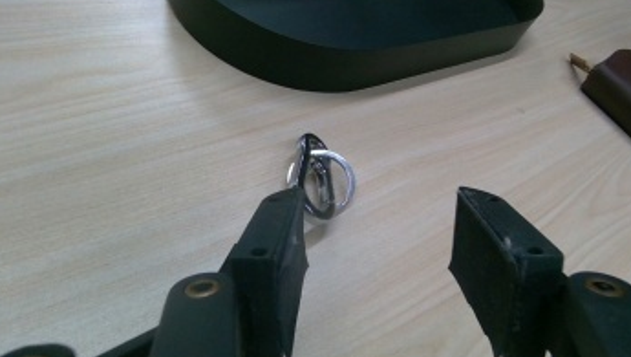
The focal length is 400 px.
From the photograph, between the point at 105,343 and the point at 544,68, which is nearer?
the point at 105,343

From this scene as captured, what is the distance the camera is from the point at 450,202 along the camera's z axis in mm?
194

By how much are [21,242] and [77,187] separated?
25mm

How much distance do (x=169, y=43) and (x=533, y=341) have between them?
20.0 cm

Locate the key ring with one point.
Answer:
(320, 182)

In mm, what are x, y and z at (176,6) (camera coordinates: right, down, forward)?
(-70, -87, 209)

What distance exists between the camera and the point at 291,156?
18.3 centimetres

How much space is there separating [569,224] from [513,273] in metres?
0.175

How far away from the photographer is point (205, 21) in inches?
7.75

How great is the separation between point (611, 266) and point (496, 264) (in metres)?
0.177

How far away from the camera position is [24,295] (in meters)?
0.124

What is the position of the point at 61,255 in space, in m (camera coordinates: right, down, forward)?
(-0.083, 0.025, 0.133)

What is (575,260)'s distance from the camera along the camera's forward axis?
0.194m

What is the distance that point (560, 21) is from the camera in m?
0.375

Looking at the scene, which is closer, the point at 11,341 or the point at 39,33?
the point at 11,341

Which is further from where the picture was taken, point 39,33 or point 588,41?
point 588,41

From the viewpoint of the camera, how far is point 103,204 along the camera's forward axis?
14.7 centimetres

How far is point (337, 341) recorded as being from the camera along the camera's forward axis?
0.139m
